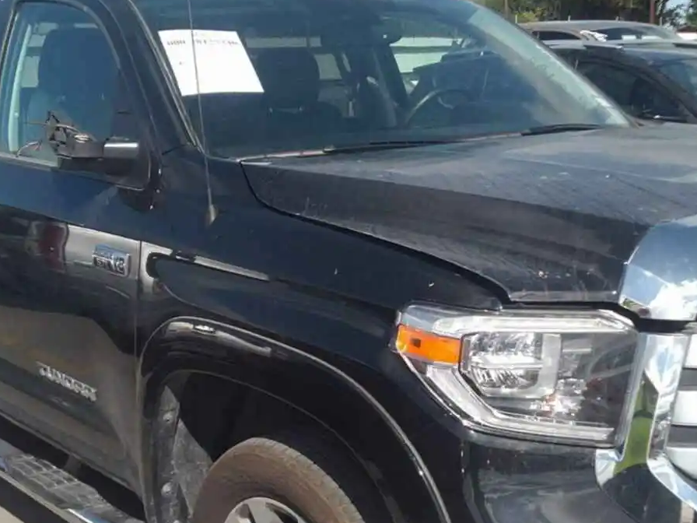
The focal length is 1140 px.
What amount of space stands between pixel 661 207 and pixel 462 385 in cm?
59

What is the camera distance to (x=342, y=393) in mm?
2510

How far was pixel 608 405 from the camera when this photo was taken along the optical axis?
91.3 inches

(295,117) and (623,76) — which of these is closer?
(295,117)

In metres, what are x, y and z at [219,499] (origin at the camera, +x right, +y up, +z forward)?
(-0.34, -0.63, 2.96)

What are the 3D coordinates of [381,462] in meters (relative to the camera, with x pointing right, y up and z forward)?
(0.07, -0.44, 2.45)

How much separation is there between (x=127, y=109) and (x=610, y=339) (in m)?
1.72

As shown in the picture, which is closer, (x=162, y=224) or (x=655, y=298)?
(x=655, y=298)

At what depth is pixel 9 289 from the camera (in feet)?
12.5

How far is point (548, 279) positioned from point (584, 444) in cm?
35

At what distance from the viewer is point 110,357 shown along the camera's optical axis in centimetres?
332

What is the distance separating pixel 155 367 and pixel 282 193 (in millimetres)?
621

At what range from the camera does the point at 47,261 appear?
3569mm

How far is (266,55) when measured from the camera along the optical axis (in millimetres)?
3536

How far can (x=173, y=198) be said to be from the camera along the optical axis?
3.11 meters

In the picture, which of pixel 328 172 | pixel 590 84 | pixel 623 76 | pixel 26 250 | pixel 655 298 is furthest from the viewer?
pixel 623 76

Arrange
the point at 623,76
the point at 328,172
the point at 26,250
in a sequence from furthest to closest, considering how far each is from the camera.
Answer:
1. the point at 623,76
2. the point at 26,250
3. the point at 328,172

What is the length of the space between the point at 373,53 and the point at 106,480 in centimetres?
176

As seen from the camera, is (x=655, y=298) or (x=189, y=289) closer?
(x=655, y=298)

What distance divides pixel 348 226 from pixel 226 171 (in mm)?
517

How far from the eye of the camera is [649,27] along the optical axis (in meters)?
21.8

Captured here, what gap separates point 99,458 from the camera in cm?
356

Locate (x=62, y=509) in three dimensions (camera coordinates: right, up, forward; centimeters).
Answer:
(-91, -79, 358)
